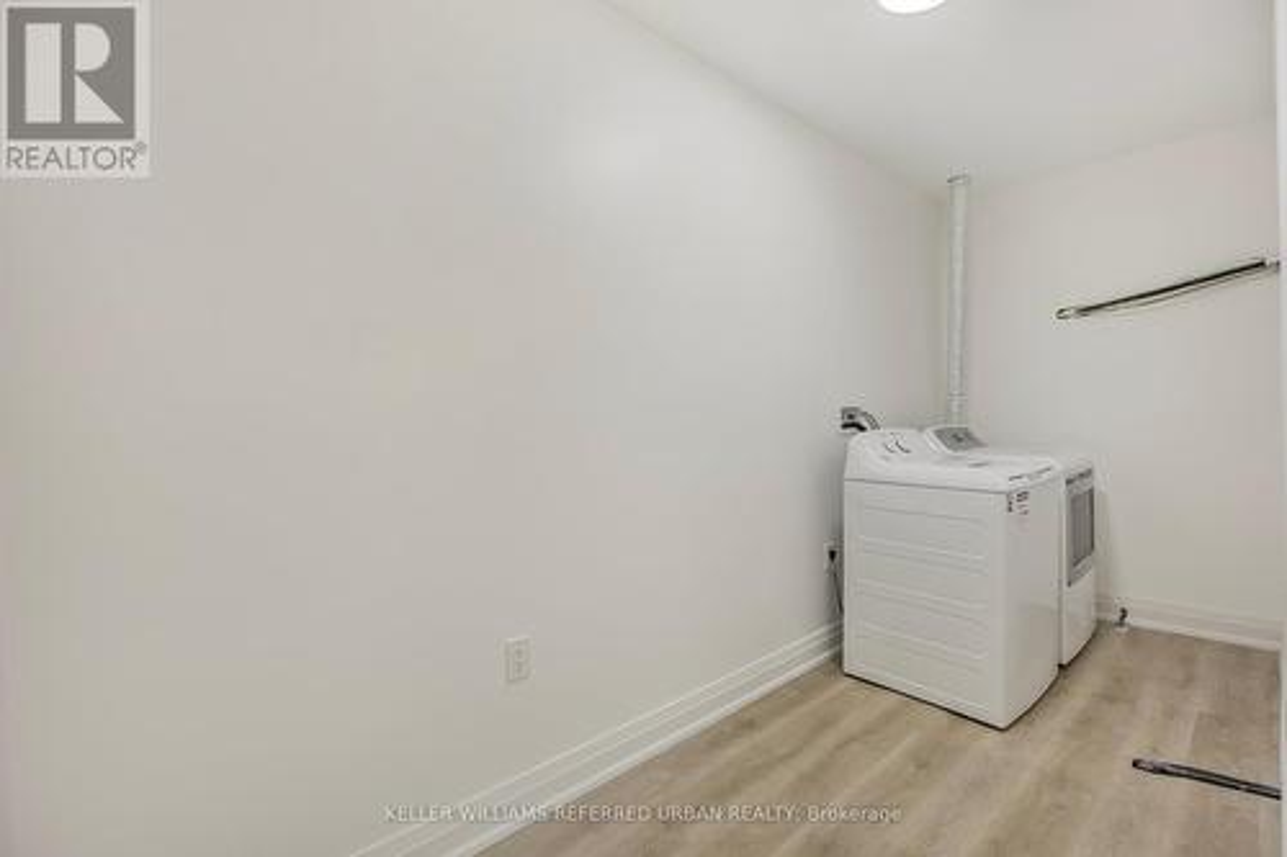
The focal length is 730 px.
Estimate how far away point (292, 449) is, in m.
1.647
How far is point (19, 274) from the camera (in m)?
1.391
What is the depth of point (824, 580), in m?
3.066
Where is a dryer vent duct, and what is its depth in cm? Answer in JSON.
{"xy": [956, 294], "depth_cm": 365.2}
